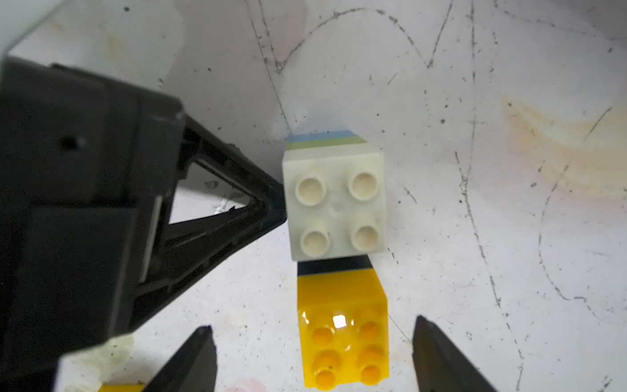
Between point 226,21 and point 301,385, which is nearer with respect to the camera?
point 226,21

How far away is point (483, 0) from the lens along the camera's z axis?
134mm

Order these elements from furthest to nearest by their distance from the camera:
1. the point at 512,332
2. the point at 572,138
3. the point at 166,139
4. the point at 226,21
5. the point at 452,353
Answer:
the point at 512,332
the point at 572,138
the point at 226,21
the point at 452,353
the point at 166,139

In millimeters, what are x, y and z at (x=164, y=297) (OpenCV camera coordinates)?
(-48, 30, 99)

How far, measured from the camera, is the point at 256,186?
12.8 centimetres

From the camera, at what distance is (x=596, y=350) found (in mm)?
194

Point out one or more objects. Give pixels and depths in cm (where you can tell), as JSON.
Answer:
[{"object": "yellow brick", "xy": [344, 354], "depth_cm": 10.9}, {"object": "white brick", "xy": [335, 206], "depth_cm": 9.6}, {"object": "black brick", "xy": [333, 266]}]

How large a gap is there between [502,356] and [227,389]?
168 millimetres

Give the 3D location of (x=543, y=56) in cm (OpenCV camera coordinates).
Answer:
(11.2, -6.4, 14.2)

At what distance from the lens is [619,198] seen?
0.166 metres

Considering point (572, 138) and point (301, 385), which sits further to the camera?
point (301, 385)

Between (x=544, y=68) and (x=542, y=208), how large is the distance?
6.9cm

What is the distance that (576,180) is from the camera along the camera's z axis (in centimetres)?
16.1

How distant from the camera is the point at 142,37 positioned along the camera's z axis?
130mm

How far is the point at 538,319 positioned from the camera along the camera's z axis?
0.185 metres

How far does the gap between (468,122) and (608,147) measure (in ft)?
0.260

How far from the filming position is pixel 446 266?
0.171 m

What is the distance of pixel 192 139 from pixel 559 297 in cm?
21.6
